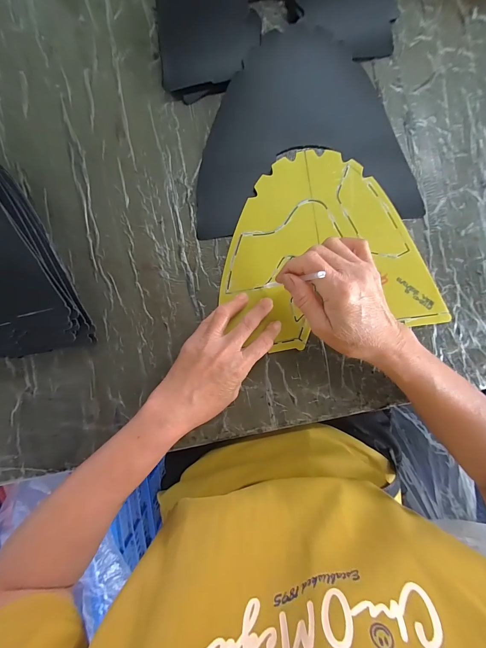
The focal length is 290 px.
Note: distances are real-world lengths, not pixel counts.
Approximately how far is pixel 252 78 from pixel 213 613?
47.7 centimetres

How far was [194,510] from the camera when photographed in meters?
0.269

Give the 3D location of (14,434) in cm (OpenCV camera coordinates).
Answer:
(-26.3, 12.8, 33.5)

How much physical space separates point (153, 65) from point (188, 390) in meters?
0.366

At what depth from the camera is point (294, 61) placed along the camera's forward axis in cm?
32.0

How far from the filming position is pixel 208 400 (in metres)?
0.281

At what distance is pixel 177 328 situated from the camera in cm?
33.8

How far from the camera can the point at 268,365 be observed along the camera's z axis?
0.339 metres

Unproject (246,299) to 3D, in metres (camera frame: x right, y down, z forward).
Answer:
(0.004, -0.028, 0.328)

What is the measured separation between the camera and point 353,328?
0.243 meters

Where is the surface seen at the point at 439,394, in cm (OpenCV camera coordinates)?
(17.6, 6.3, 26.1)

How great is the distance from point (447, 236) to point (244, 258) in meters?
0.236

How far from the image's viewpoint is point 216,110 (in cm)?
33.2

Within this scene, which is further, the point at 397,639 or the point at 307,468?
the point at 307,468

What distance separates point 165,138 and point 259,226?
0.150 metres

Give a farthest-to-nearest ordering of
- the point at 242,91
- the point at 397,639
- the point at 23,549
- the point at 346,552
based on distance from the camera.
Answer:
the point at 242,91, the point at 23,549, the point at 346,552, the point at 397,639

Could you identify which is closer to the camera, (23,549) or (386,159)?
(23,549)

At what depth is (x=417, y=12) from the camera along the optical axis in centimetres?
32.9

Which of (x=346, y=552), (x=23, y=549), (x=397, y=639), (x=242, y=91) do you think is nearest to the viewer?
(x=397, y=639)

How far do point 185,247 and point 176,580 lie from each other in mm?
303

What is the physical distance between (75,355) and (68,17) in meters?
0.385

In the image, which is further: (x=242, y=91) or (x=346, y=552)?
(x=242, y=91)

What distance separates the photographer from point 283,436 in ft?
1.219
